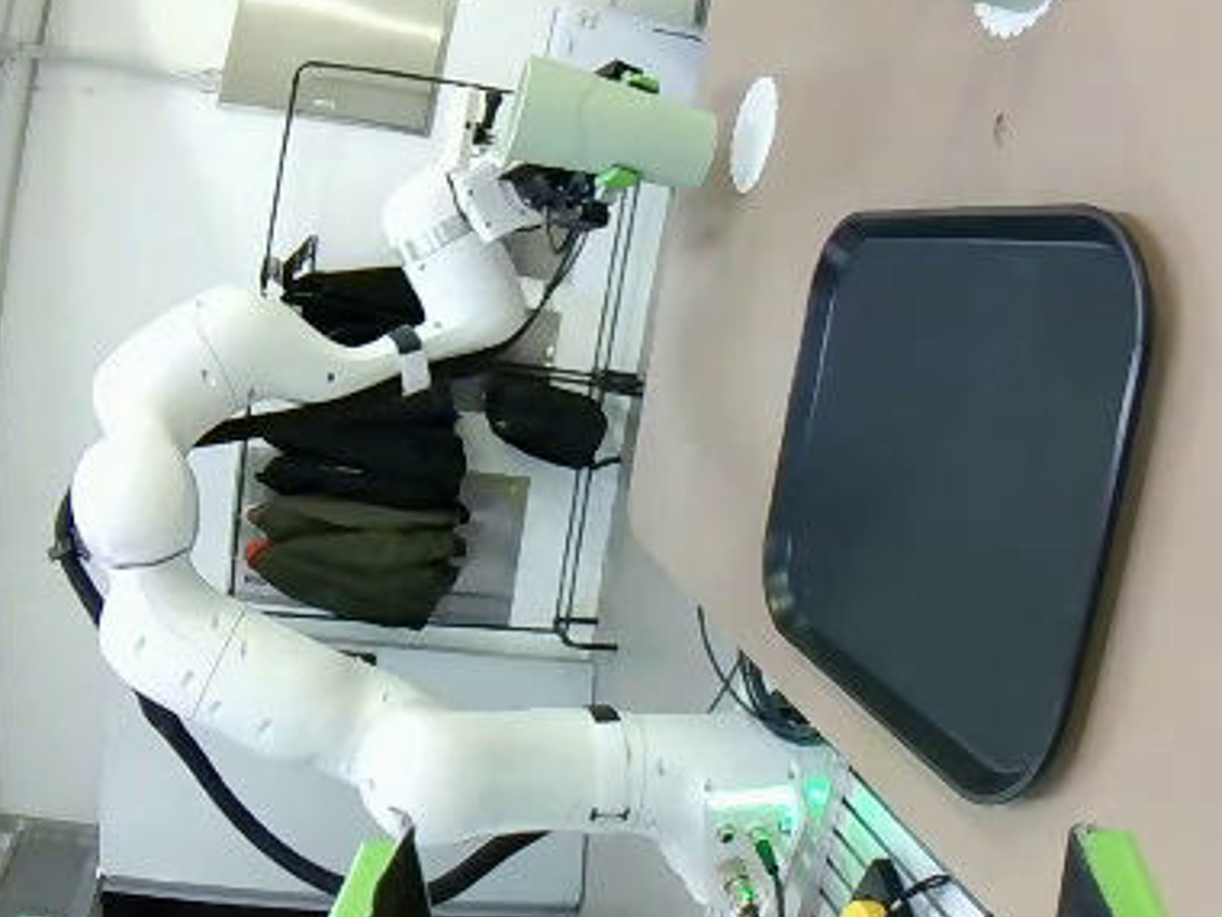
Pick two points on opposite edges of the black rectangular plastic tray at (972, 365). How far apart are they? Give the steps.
True size ≈ 26.5 cm
Edges: (903, 740), (1003, 209)
Apparent size = √((1003 − 903)² + (740 − 209)²) = 540 px
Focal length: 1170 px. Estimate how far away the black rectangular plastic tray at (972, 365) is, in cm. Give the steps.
Depth = focal length × true size ÷ apparent size = 1170 × 26.5 ÷ 540 = 57.4 cm
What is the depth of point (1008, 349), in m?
0.534
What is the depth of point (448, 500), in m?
4.104
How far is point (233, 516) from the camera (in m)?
4.073
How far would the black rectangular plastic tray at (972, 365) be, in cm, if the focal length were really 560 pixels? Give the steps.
Depth = focal length × true size ÷ apparent size = 560 × 26.5 ÷ 540 = 27.5 cm
